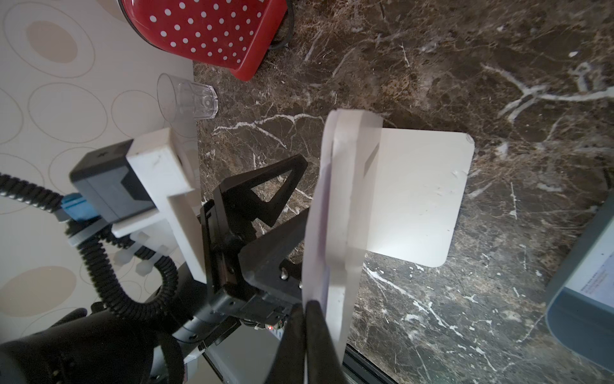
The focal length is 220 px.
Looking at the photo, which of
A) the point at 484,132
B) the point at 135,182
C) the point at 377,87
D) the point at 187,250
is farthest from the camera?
the point at 377,87

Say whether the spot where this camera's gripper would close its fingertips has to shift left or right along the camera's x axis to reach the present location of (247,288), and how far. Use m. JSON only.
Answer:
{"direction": "left", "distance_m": 0.038}

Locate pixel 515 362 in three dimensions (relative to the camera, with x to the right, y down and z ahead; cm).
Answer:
(22.9, 17.4, 23.3)

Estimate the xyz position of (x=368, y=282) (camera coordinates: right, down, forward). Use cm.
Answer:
(9.5, 13.0, 32.6)

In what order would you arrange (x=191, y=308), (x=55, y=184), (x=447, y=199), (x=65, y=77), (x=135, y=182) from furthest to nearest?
(x=55, y=184) > (x=65, y=77) > (x=447, y=199) > (x=191, y=308) > (x=135, y=182)

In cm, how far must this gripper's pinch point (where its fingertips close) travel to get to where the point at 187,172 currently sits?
9.5

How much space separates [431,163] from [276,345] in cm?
51.5

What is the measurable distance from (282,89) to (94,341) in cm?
33.8

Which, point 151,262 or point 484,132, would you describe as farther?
point 484,132

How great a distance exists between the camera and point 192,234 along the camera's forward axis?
5.46 inches

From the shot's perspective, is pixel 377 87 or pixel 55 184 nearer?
pixel 377 87

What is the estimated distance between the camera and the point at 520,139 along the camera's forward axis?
0.196m

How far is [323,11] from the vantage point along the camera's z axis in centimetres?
28.3

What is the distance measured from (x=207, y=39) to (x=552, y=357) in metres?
0.509

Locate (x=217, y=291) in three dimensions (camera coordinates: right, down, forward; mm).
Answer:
(-55, 58, 133)

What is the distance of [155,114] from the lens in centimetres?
52.6

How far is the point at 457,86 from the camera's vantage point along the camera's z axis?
0.216 metres

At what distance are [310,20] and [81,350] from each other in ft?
1.220

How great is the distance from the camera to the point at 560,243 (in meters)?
0.194

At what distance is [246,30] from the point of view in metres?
0.299

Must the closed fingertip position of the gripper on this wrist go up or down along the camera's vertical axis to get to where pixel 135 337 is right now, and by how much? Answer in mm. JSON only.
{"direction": "down", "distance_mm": 36}

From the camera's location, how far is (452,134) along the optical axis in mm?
218

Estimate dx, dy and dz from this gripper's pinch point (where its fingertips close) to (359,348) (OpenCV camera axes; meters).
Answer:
(0.091, 0.199, 0.269)

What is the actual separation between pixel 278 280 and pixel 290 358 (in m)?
0.072

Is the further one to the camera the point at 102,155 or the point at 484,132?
the point at 484,132

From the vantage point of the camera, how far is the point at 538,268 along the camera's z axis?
20.7cm

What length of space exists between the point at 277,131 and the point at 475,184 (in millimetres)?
288
